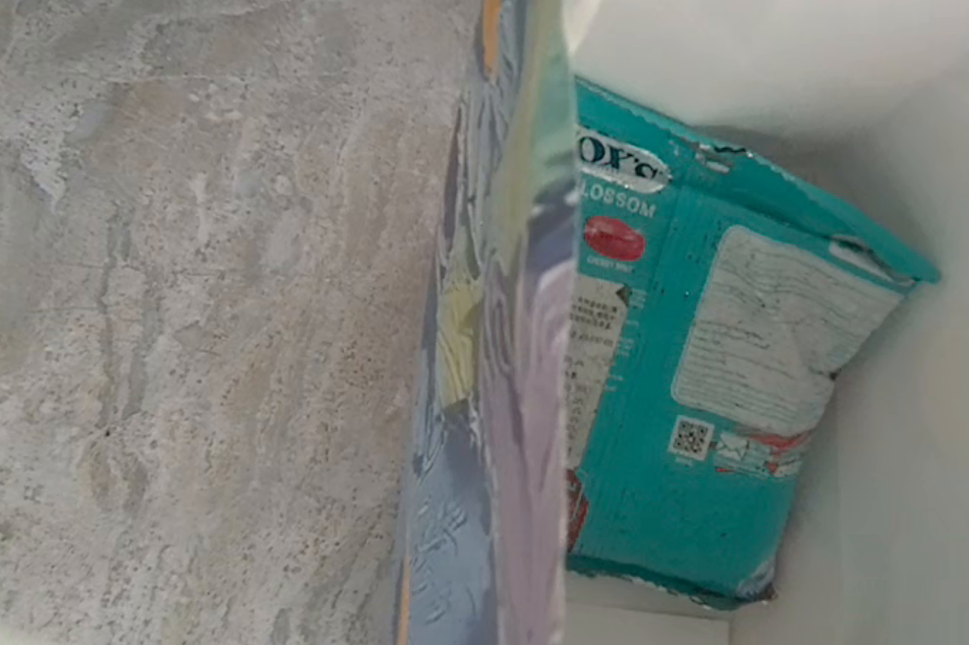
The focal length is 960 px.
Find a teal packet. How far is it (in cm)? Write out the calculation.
Position in the image: (736, 289)
Endpoints: (593, 572), (766, 160)
Span in the image = sqrt((766 - 593)**2 + (572 - 160)**2) = 447 px
Actual span ~ 14.3 cm
Distance = focal length * actual span / span in the image = 960 * 14.3 / 447 = 30.7 cm
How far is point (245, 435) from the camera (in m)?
0.331
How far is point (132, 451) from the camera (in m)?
0.324
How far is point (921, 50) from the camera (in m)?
0.250
